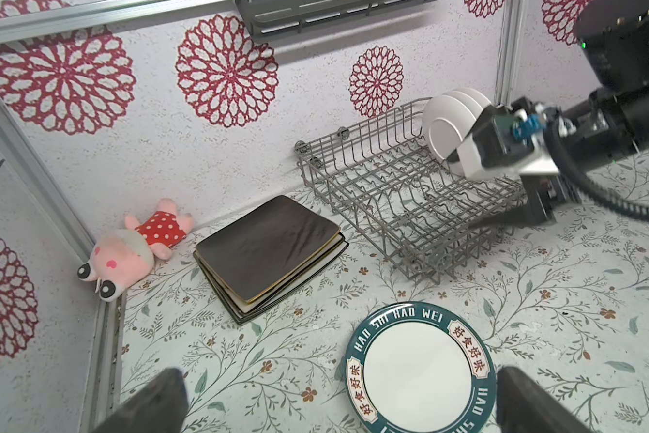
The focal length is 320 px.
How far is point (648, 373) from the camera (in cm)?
37.7
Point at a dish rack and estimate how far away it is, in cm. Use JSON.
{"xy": [370, 167], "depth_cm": 84.3}
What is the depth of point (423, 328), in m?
0.452
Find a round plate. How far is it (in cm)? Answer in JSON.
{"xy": [418, 375], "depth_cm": 40.6}
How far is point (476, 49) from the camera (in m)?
0.973
